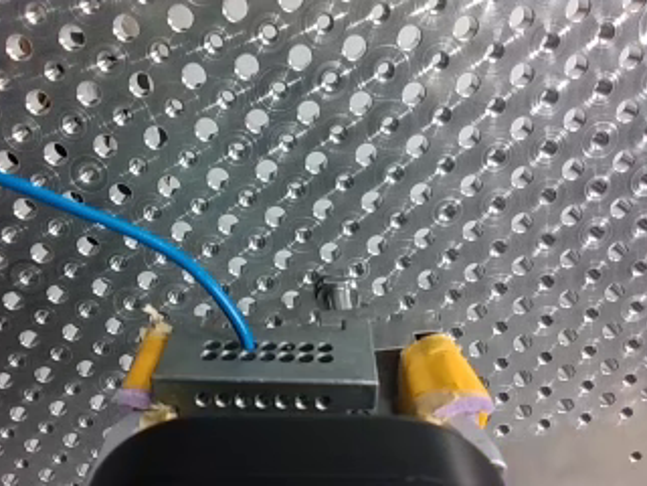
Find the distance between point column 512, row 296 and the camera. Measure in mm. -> 274 mm
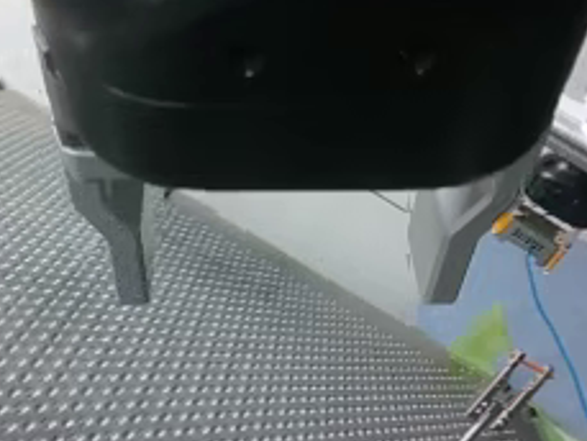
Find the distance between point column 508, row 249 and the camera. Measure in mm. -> 1389 mm
